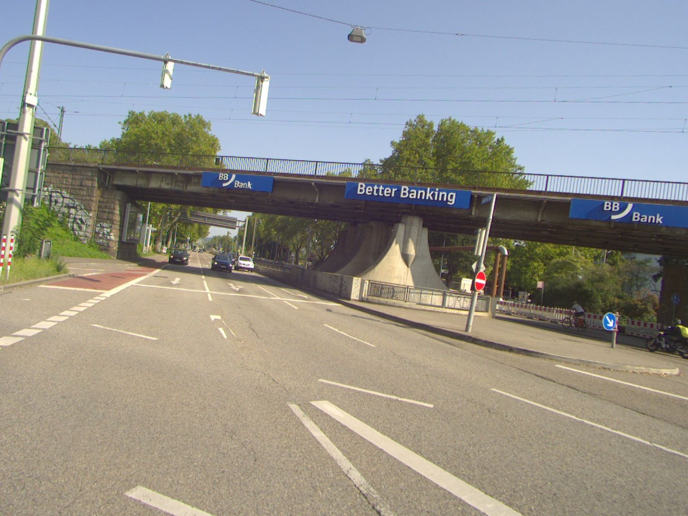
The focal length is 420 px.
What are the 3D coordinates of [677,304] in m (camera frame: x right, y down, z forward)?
(20.11, 2.73, 26.76)

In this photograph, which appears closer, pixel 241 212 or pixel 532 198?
pixel 532 198

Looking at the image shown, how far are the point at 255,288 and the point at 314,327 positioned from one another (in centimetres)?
1262

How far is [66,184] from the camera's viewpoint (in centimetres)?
2995

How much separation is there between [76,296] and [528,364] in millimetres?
11236

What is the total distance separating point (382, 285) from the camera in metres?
20.0

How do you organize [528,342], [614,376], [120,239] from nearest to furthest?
[614,376], [528,342], [120,239]

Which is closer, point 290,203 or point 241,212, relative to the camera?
point 290,203

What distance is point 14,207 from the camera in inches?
519

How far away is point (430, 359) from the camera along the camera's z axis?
876 centimetres

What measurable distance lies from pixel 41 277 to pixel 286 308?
25.4 feet

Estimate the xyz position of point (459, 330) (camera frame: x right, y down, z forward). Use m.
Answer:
(3.63, 2.21, 13.62)

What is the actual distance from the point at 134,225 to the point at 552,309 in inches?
1321

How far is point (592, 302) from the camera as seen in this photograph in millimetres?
34747

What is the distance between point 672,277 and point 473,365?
25.7 meters

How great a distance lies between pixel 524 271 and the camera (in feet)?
186

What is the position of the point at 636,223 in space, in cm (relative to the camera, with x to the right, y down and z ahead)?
(1376, -154, 2089)

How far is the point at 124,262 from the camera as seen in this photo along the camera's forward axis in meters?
28.4

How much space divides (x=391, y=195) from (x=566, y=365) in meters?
14.3

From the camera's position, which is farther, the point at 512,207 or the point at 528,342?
the point at 512,207

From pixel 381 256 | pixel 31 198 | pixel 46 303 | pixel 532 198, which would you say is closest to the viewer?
pixel 46 303

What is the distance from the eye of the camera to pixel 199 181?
92.1ft

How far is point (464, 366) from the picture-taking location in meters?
8.51
